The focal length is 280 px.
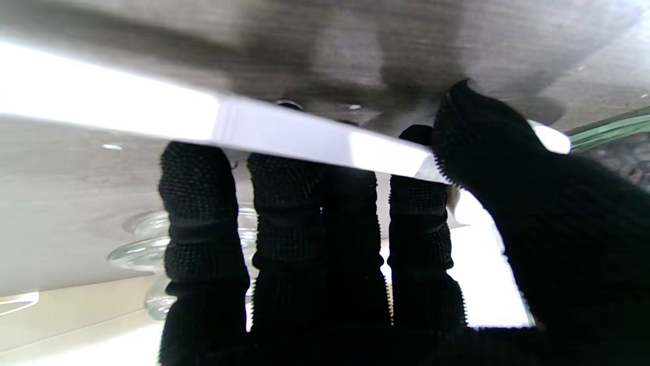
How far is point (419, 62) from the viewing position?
2.61 inches

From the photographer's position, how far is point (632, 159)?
11.9 cm

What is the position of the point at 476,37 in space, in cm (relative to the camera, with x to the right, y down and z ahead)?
(3.2, -3.2, 6.2)

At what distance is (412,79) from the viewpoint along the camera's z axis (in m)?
0.072

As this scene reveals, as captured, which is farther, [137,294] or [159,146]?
[137,294]

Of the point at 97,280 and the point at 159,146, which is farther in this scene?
the point at 97,280

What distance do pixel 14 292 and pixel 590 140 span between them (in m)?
0.541

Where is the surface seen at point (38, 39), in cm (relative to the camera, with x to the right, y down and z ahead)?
(-4.7, -2.3, 4.4)

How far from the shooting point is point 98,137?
2.78 inches

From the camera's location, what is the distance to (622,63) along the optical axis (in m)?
0.082

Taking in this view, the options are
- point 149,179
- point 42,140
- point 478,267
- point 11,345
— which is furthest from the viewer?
point 478,267

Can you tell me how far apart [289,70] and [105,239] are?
6.79 inches

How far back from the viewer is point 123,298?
0.372 meters

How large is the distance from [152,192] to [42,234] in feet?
0.258

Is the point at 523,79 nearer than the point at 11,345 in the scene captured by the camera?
Yes

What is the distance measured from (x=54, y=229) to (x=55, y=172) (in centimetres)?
7.3

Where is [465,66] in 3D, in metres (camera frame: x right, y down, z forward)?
(0.034, -0.029, 0.071)

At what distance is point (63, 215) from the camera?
0.115 meters

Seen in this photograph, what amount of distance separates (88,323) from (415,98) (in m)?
0.482

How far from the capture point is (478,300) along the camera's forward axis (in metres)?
0.492

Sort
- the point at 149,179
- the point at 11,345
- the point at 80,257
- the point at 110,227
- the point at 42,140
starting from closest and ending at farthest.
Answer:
1. the point at 42,140
2. the point at 149,179
3. the point at 110,227
4. the point at 80,257
5. the point at 11,345

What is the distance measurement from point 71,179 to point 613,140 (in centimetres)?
21.6

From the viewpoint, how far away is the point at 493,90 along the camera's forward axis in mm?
84
